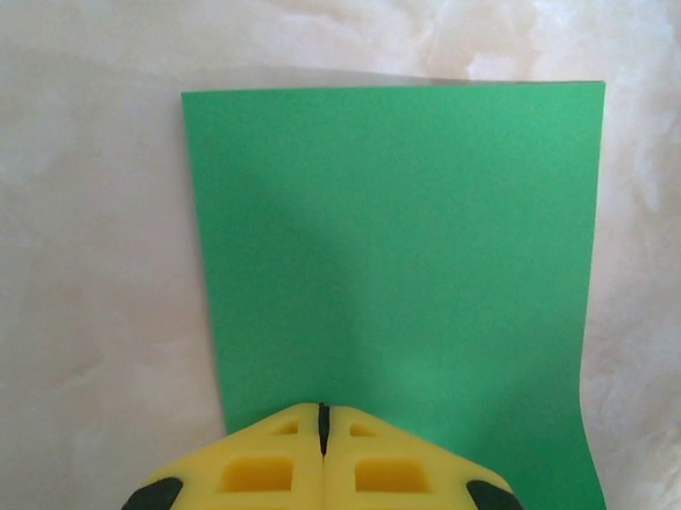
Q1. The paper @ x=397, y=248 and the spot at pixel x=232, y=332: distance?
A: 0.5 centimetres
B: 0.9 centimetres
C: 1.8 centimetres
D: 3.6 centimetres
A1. D: 3.6 centimetres

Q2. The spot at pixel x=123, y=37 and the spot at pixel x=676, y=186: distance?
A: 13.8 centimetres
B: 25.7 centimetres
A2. A: 13.8 centimetres

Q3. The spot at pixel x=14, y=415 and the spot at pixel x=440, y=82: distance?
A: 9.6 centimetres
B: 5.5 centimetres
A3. A: 9.6 centimetres

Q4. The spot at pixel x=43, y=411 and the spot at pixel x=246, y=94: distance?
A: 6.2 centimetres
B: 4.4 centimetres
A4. A: 6.2 centimetres

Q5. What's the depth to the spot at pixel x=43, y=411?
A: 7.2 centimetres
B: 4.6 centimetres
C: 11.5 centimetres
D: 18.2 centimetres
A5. A: 7.2 centimetres

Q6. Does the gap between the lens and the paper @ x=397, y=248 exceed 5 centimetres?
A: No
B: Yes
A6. B: Yes

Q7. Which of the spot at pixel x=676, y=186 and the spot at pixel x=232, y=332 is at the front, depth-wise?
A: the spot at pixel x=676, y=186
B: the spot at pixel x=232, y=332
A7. B: the spot at pixel x=232, y=332

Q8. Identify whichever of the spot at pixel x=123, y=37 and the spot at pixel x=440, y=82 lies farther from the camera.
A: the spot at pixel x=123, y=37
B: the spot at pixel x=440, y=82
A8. B: the spot at pixel x=440, y=82

